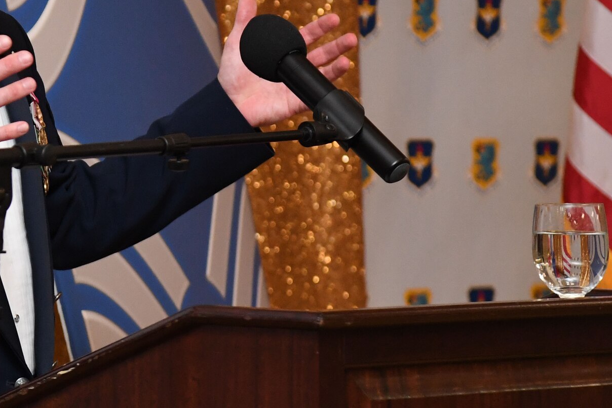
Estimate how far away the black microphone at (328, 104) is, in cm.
299.1
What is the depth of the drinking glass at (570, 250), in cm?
313.8
